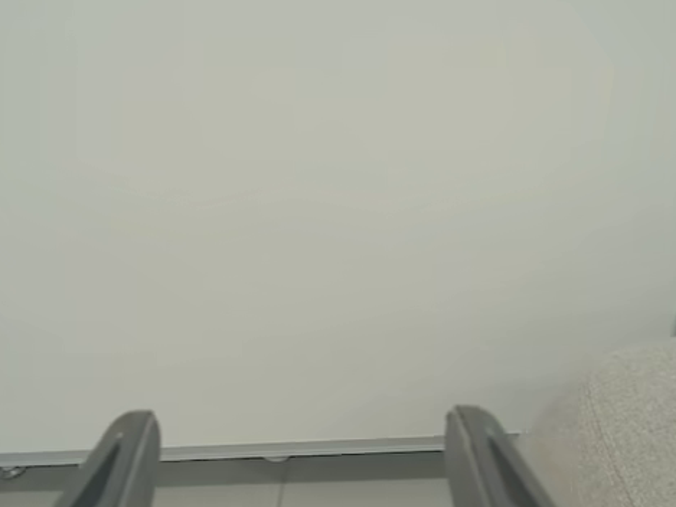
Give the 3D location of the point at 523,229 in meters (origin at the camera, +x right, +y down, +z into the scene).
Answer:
(0.181, -0.021, 0.715)

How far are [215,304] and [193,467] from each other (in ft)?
0.944

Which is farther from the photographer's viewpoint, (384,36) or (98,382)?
(98,382)

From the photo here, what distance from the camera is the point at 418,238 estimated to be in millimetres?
718

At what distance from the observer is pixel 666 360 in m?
0.443

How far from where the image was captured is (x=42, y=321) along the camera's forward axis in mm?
753

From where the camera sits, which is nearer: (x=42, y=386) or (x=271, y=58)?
(x=271, y=58)

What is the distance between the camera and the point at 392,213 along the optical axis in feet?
2.319

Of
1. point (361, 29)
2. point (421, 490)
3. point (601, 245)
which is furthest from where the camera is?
point (421, 490)

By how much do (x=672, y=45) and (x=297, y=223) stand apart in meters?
0.361

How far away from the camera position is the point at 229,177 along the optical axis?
0.692 metres

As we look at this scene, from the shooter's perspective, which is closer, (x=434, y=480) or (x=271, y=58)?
(x=271, y=58)

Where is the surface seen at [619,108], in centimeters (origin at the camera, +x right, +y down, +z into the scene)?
(24.9, -12.6, 67.1)

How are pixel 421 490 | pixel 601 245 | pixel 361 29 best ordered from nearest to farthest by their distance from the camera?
1. pixel 361 29
2. pixel 601 245
3. pixel 421 490

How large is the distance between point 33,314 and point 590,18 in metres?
0.610

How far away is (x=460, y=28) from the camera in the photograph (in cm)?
64.5

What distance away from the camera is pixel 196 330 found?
75.7 centimetres

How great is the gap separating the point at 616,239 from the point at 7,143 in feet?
1.952

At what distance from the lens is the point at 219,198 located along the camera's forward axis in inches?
27.55

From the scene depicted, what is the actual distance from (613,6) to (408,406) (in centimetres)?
43.5

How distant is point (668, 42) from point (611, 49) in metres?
0.047

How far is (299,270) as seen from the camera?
729 millimetres

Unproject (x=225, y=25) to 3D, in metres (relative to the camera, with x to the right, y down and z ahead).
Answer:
(-0.098, -0.193, 0.641)
